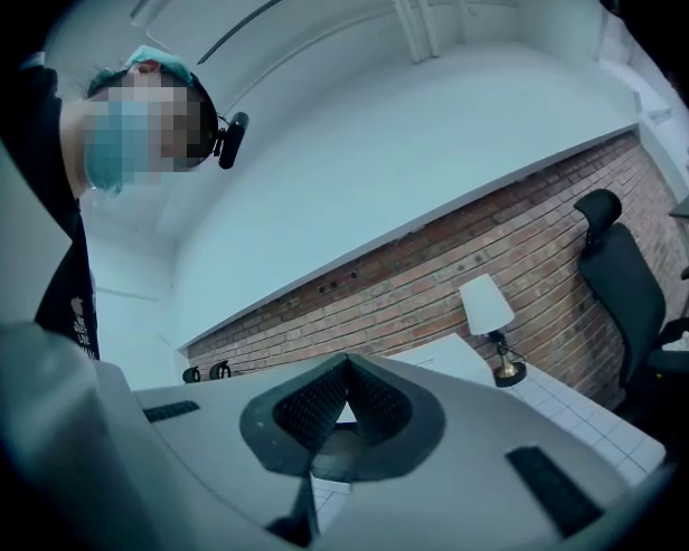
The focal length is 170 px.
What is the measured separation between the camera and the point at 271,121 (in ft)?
3.999

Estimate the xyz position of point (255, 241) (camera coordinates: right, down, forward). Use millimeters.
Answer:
(-577, -216, 1012)

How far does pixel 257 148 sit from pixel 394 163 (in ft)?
4.910

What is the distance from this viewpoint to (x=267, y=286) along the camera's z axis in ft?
2.895

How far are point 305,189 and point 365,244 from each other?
1.718 ft

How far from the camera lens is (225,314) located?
3.419 feet

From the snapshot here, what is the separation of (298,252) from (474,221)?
843 millimetres

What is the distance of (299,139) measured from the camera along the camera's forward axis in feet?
3.464

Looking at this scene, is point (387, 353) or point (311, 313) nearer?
point (387, 353)

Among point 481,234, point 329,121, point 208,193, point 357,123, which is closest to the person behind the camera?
point 481,234

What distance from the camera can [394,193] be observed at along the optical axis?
2.158 ft

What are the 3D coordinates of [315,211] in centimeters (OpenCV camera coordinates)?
(-14.6, -32.6, 82.5)

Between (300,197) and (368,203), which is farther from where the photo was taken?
(300,197)

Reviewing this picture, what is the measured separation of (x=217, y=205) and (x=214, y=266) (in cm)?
75.1

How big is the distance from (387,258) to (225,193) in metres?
1.755

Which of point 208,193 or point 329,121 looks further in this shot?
point 208,193

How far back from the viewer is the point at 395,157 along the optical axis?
0.685 m

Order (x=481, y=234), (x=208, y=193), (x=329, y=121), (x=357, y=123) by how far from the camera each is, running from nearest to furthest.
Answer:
(x=481, y=234) < (x=357, y=123) < (x=329, y=121) < (x=208, y=193)

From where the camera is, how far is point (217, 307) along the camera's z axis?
1.110 m

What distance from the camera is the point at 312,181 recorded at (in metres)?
0.884

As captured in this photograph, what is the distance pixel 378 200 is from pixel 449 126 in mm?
561

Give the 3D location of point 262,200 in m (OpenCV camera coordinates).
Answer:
(-0.586, -0.532, 1.075)

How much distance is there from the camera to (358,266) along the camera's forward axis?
82.6 centimetres
